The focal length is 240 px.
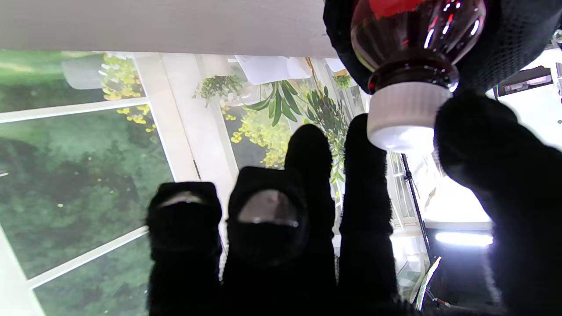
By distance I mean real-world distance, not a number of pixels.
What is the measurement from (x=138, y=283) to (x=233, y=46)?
0.47m

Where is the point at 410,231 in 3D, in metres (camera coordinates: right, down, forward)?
(0.639, 0.390, 1.237)

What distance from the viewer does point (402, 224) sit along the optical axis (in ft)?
3.91

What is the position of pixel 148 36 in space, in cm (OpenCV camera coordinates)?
(-21.1, -18.3, 36.3)

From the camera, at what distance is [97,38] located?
33.0 cm

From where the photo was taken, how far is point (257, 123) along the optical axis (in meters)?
0.59

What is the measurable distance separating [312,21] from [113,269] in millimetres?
566

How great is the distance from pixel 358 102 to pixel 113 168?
3.260ft

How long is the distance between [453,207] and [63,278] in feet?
10.53

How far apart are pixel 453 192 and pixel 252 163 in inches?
117.59

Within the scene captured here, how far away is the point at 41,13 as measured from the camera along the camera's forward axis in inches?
10.02

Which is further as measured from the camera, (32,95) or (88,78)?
(88,78)

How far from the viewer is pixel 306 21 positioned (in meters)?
0.49

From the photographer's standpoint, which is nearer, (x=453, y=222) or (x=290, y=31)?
(x=290, y=31)

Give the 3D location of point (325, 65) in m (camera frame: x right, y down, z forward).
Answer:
(0.145, -0.343, 0.904)

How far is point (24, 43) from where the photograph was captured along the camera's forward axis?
291mm

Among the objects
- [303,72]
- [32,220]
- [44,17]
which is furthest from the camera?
[303,72]

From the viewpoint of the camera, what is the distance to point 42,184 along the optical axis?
12.28 inches

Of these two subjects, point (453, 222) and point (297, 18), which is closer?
point (297, 18)

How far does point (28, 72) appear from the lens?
310 millimetres

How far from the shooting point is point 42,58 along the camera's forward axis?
32.1cm

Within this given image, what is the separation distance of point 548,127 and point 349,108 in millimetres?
3146

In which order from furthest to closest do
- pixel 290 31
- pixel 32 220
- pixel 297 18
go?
pixel 290 31 > pixel 297 18 > pixel 32 220
